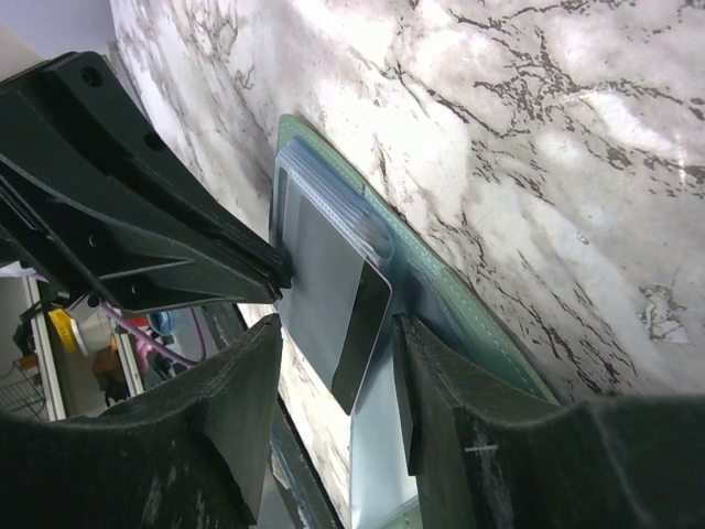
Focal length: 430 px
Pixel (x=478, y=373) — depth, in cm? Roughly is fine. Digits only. 9
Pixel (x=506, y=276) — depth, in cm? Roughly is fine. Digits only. 11
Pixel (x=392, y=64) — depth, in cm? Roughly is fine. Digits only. 13
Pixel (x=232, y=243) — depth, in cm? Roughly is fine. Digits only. 18
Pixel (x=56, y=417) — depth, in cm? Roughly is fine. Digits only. 184
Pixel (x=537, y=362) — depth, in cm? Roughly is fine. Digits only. 11
